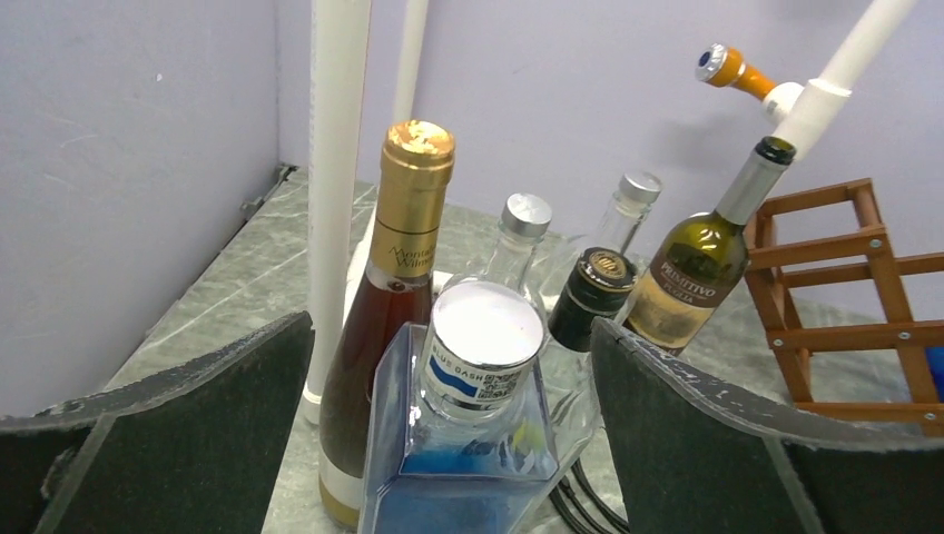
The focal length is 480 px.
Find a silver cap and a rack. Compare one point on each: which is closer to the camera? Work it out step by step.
Silver cap: pixel (525, 214), depth ~ 31.9 cm
Rack: pixel (903, 334), depth ~ 45.2 cm
Comparison: 31.9 < 45.2
Closer to the camera: silver cap
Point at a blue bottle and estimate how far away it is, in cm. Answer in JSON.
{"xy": [460, 470], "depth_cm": 15.3}
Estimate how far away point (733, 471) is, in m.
0.069
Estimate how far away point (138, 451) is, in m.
0.072
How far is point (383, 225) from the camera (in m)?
0.205
